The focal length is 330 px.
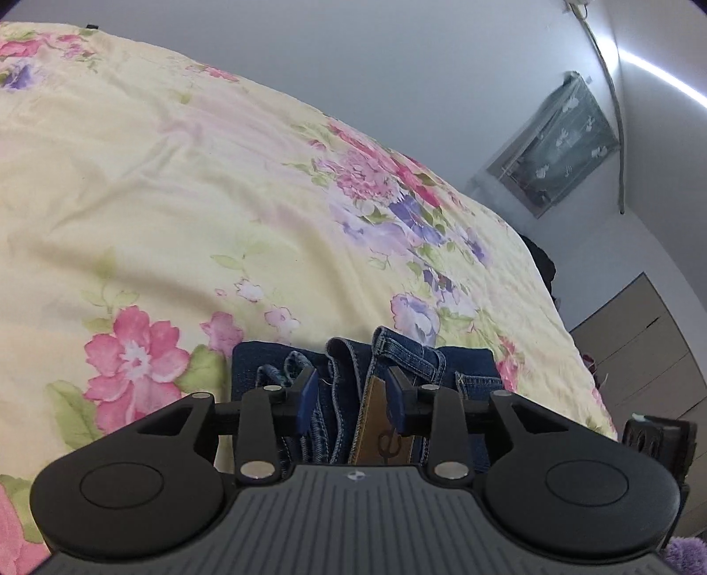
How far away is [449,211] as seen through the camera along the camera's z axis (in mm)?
667

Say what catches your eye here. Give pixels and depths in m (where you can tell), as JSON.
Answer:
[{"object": "yellow flowered bedspread", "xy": [176, 199], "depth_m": 0.244}, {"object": "bunched waistband", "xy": [348, 367]}]

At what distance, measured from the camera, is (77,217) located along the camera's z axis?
0.554 feet

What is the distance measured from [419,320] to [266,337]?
17.2 cm

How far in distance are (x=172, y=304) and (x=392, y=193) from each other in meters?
0.391

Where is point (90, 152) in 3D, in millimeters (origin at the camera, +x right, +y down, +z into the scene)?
(-235, -127, 203)

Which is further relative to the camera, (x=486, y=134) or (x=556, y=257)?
(x=556, y=257)

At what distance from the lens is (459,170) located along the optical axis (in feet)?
6.469

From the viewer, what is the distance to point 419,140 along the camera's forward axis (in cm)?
175.8

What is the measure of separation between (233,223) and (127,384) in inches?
6.63

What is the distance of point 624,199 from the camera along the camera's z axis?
7.590 feet

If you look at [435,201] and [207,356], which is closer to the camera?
[207,356]

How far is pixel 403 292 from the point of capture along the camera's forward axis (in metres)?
0.356

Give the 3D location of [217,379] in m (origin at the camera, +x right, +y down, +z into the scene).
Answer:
(-0.085, 0.052, 0.189)

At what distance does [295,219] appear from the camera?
321 millimetres

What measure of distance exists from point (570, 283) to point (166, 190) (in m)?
3.431

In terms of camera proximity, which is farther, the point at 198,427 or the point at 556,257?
the point at 556,257

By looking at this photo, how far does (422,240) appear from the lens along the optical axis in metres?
0.471
